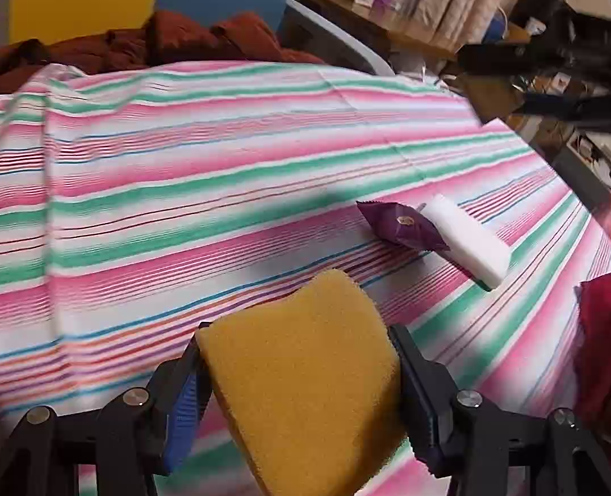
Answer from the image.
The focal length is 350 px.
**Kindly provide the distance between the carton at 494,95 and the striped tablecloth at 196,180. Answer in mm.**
Looks like 220 millimeters.

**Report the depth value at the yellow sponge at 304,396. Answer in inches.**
Roughly 3.7 inches.

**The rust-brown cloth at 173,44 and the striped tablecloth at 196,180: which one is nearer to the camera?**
It's the striped tablecloth.

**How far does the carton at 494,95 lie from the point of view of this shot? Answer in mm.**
178 millimeters, roughly.

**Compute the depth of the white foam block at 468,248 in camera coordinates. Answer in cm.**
The white foam block at 468,248 sits about 27.8 centimeters away.

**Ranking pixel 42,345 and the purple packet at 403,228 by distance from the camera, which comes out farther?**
The purple packet at 403,228 is the farther one.

